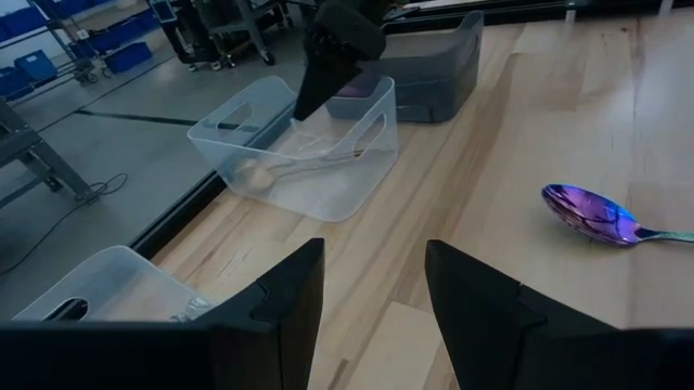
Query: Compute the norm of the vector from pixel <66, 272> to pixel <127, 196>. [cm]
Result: about 58.9 cm
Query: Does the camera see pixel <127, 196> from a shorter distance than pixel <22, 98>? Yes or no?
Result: yes
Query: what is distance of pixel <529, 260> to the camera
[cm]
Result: about 24.8 cm
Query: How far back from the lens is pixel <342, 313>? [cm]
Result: about 25.4 cm
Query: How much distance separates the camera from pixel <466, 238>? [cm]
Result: about 27.5 cm
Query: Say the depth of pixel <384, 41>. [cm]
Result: about 25.7 cm
